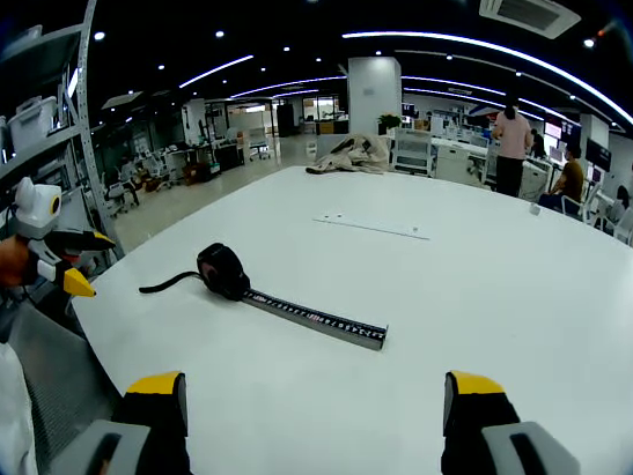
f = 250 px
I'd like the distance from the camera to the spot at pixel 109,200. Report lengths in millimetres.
About 3295 millimetres
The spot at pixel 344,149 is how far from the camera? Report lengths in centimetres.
About 127.5 centimetres
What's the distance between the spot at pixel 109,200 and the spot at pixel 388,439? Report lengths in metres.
About 5.073 metres
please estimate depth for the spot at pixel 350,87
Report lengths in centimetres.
About 508.8 centimetres
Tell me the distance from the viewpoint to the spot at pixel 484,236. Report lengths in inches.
About 20.9 inches
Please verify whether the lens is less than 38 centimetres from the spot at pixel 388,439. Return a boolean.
True
